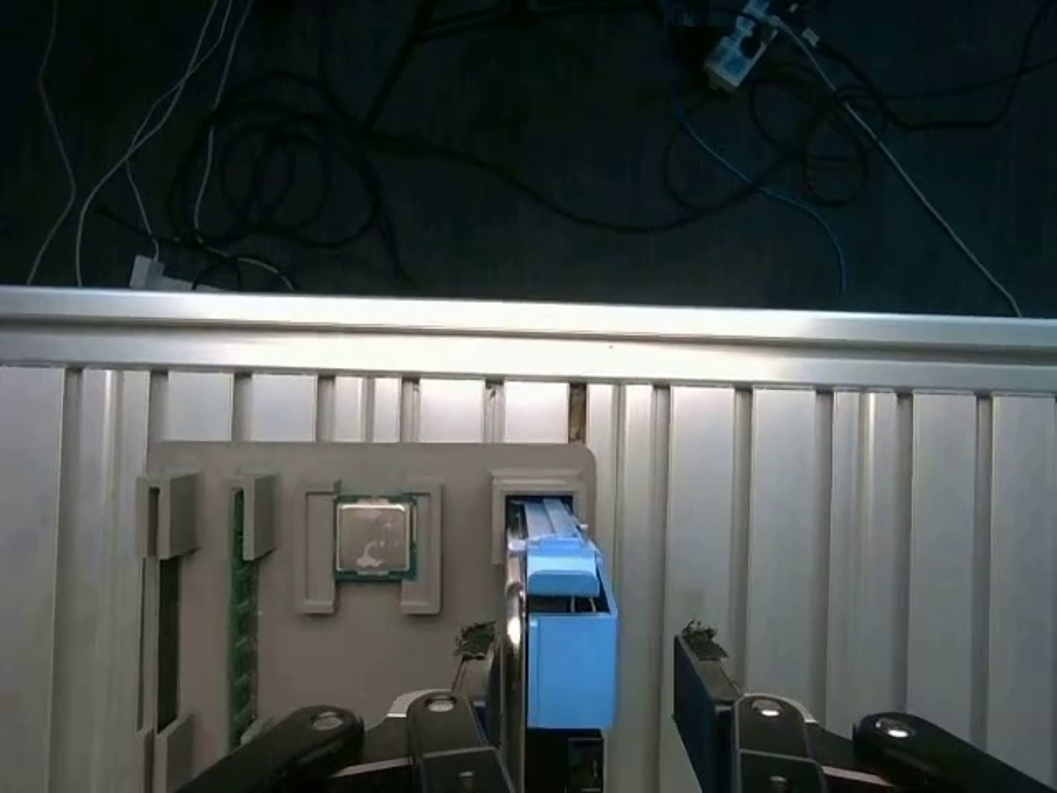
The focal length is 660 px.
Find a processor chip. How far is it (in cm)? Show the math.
Position in the image: (375, 527)
Endpoints: (374, 498), (374, 579)
Size in the image = 579 - 498 = 81 px
Real size: about 3.6 cm
Depth = focal length * real size / size in the image = 660 * 3.6 / 81 = 29.3 cm
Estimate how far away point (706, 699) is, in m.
0.12
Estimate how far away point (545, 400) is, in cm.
31.1
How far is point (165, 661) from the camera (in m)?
0.29
